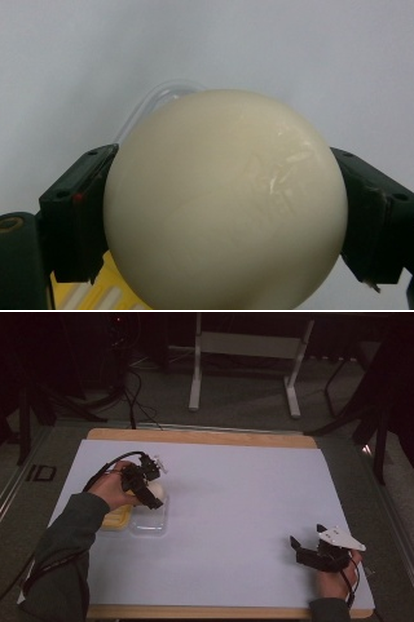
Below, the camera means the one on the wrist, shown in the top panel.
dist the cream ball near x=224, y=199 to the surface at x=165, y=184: 1.5 cm
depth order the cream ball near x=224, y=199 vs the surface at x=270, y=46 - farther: the surface at x=270, y=46
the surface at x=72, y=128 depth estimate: 17.3 cm
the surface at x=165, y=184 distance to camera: 6.9 cm
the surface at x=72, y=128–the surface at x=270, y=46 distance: 13.5 cm
